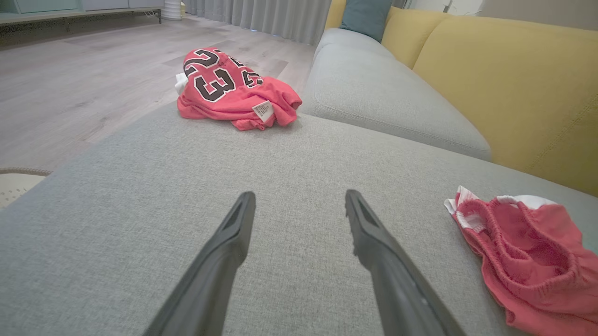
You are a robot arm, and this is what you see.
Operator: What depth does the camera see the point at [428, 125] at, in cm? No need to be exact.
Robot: around 61 cm
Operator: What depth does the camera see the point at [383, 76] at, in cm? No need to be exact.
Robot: around 82 cm
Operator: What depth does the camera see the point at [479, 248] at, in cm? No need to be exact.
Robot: around 21 cm
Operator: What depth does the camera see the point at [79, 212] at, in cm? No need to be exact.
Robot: around 19 cm
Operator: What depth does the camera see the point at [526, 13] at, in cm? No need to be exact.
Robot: around 104 cm
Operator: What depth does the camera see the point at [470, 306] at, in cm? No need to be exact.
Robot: around 18 cm
